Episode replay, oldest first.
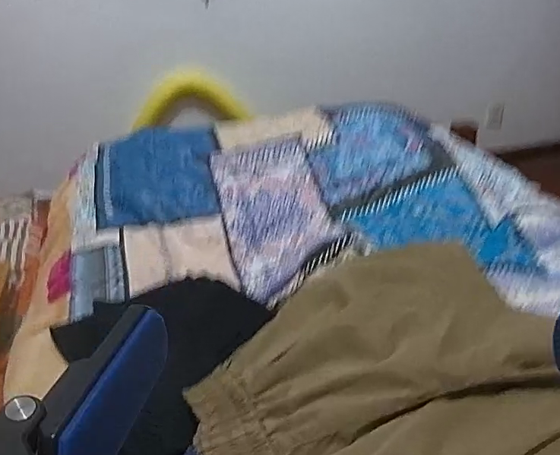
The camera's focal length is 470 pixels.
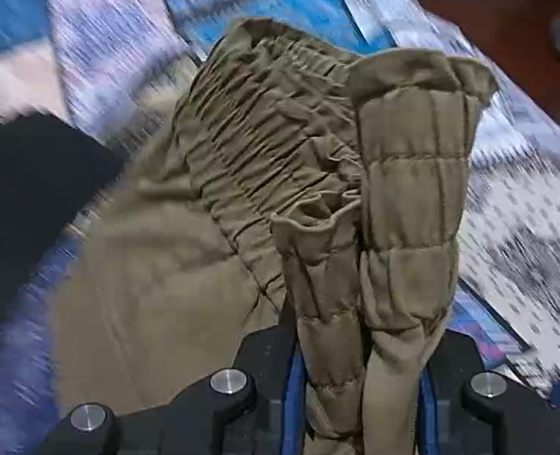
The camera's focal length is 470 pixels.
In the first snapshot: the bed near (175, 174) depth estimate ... 30 inches.
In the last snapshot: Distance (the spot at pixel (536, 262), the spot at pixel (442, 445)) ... 14 inches.
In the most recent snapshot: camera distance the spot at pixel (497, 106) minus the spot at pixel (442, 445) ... 17 inches.
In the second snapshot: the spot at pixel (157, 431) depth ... 3 inches.
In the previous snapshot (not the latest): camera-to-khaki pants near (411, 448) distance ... 11 inches.
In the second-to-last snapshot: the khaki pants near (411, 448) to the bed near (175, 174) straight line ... 24 inches.
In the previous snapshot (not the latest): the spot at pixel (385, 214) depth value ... 28 inches.
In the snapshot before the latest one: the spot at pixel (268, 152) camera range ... 32 inches.
